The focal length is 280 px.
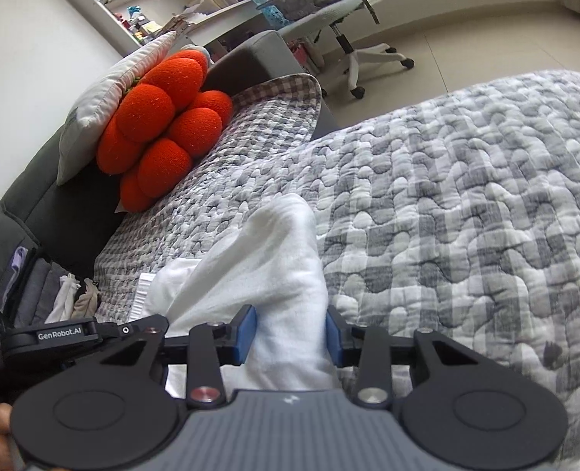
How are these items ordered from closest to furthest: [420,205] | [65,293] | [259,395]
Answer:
[259,395]
[420,205]
[65,293]

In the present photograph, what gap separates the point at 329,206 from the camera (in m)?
0.220

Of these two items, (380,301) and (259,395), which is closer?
(259,395)

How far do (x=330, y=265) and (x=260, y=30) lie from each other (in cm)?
192.7

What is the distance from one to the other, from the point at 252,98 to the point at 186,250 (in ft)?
1.631

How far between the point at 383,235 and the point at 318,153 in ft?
0.438

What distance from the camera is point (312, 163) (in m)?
0.268

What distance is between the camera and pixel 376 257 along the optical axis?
0.546 ft

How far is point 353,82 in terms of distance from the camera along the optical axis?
3.968 feet

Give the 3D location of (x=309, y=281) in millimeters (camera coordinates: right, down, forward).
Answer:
(9, 22, 135)

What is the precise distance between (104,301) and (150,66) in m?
0.555

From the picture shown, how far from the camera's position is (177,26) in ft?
3.075

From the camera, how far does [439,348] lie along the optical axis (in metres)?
0.075

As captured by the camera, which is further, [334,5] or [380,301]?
[334,5]

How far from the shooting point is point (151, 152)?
531 millimetres

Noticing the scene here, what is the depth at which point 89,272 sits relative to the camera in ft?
2.087

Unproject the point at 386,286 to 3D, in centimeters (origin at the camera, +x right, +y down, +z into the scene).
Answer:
(5.3, 2.8, 15.0)
